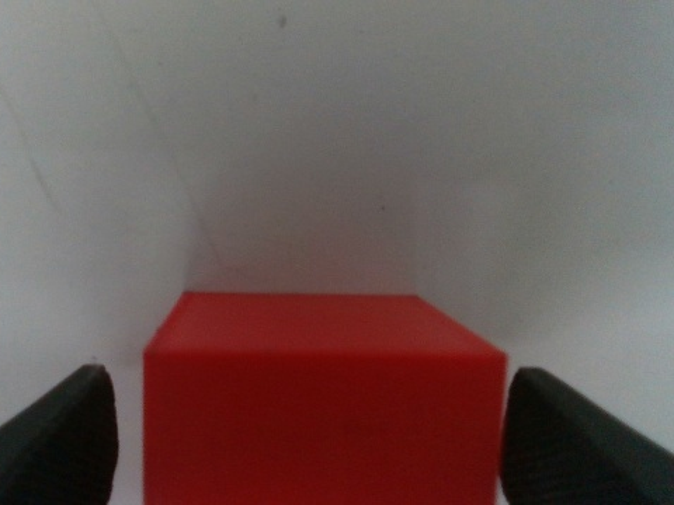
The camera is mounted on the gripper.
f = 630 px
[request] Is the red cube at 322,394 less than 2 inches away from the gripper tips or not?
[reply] yes
